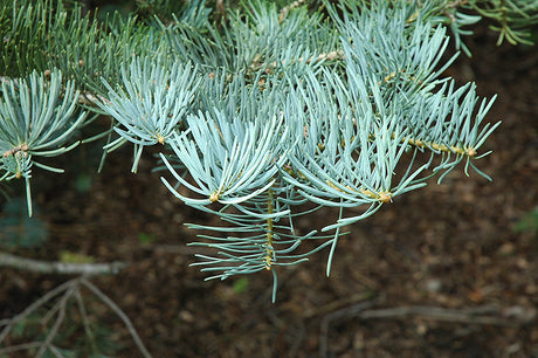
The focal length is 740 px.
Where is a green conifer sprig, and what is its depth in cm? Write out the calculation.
Position in the image: (149, 103)
Edge pixels: (108, 150), (186, 63)
Size in pixels = sqrt((186 - 108)**2 + (150 - 63)**2) = 117 px
Physical size ~ 7.0 cm
Depth = focal length * physical size / size in pixels = 740 * 7.0 / 117 = 44.3 cm
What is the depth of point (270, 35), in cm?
54.4
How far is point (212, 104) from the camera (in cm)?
46.1
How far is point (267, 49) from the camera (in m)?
0.536
